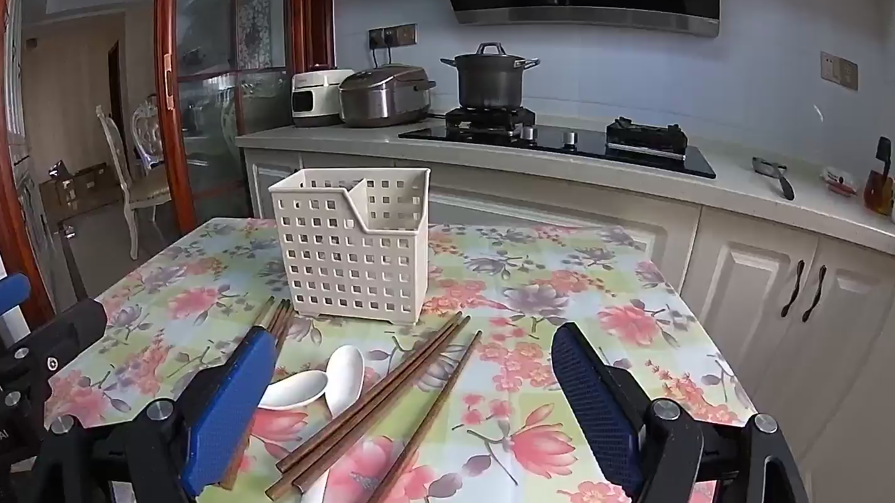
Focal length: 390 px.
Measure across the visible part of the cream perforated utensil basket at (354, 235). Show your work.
True size ≈ 16.1 cm
Edges: (349, 169), (349, 316)
Size in pixels = 316 - 169 = 147 px
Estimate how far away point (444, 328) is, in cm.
38.6
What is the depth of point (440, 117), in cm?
142.5
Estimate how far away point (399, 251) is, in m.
0.362
